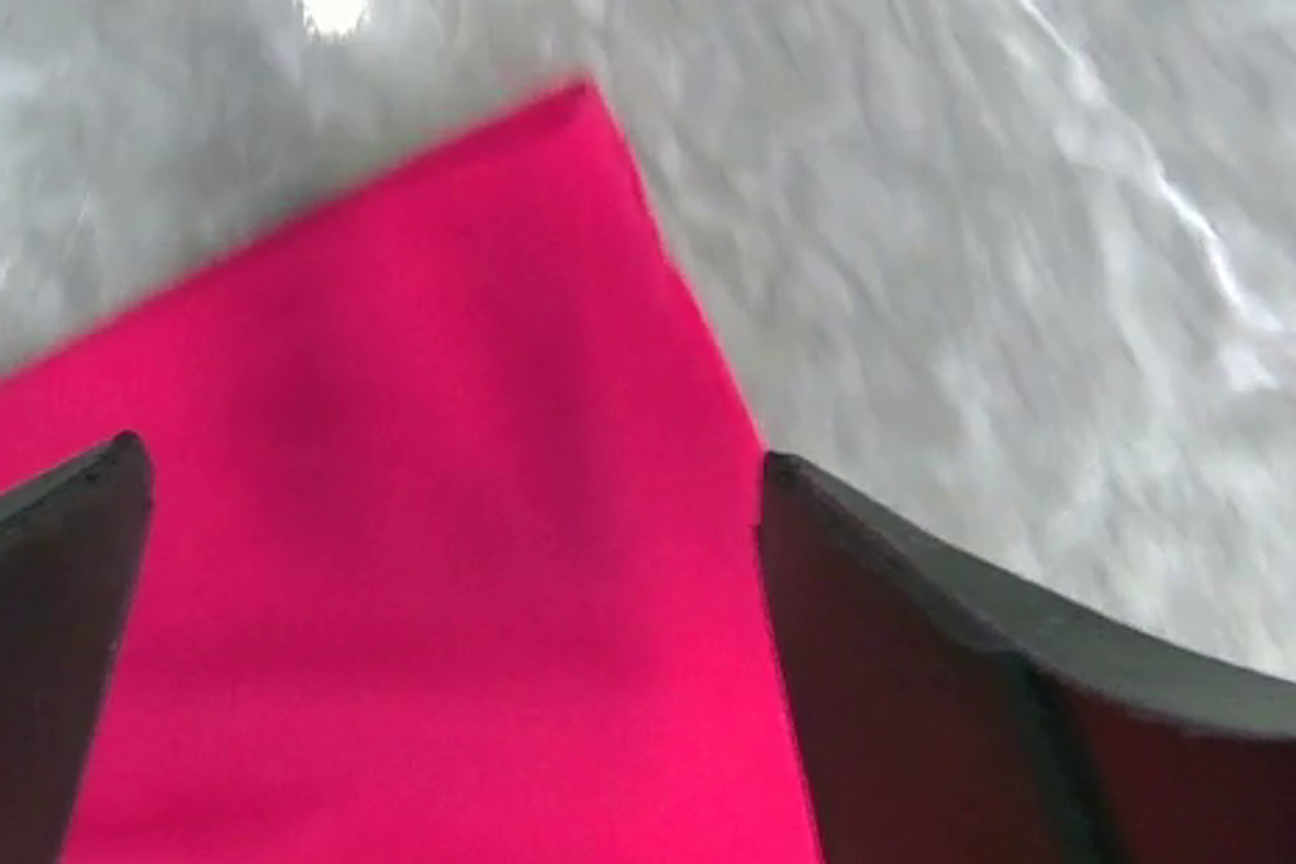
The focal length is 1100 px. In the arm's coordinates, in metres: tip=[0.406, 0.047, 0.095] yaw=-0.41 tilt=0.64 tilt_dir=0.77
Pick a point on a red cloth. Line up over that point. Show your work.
Red cloth: pixel (444, 737)
Going straight down, the gripper lands at: (357, 313)
Error right in the image ≈ 0.019 m
Error up in the image ≈ -0.106 m
Image right, in the arm's axes = (cos(yaw), sin(yaw)) = (cos(-0.41), sin(-0.41)) = (0.917, -0.399)
Image up, in the arm's axes = (-sin(yaw), cos(yaw)) = (0.399, 0.917)
Move = error right × image right + error up × image up = 0.019 × (0.917, -0.399) + (-0.106) × (0.399, 0.917) = (-0.025, -0.105) m
New position = tip + move = (0.406, 0.047) + (-0.025, -0.105) = (0.381, -0.058) m
Distance to move = √((-0.025)² + (-0.105)²) = 0.108 m
Lined up already (within 0.02 m)? 0.108 ≥ 0.02, so no
